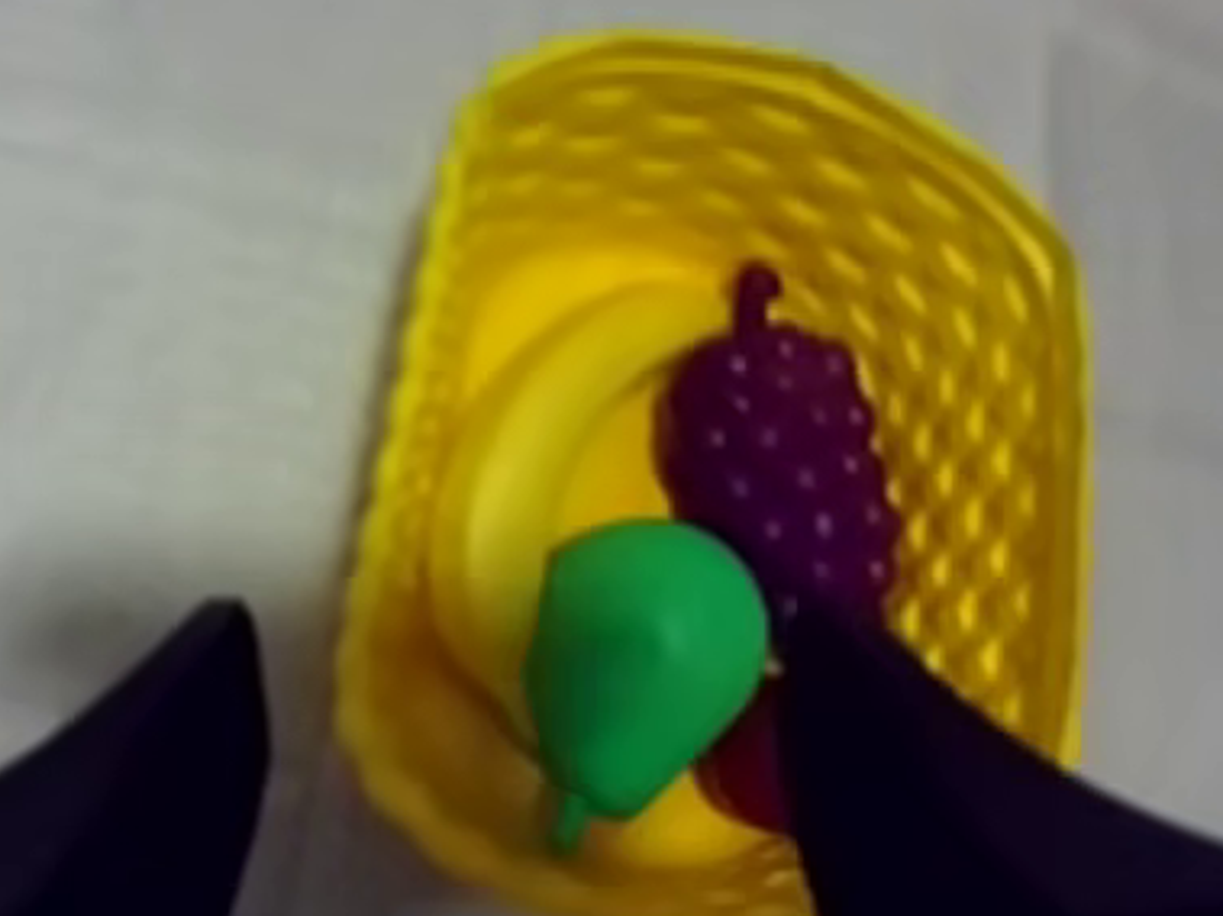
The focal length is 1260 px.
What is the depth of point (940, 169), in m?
0.332
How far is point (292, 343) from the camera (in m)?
0.370
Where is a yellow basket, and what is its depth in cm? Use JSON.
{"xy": [663, 156], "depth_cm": 34.9}
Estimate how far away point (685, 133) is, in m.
0.340
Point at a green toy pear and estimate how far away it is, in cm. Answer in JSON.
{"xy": [646, 633], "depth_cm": 30.4}
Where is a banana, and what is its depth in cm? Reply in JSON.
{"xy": [624, 333], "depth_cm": 37.2}
